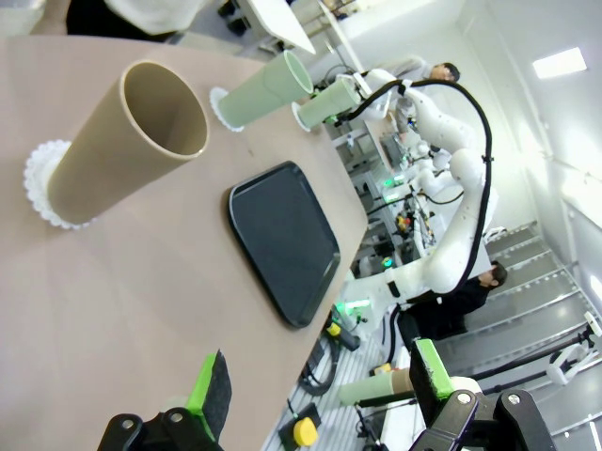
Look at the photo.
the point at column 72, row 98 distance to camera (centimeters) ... 31.8
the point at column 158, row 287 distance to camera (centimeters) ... 35.6
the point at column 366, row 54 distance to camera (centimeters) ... 382.4
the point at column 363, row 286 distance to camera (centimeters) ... 108.9
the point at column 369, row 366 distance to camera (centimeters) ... 112.2
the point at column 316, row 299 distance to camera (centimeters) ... 64.2
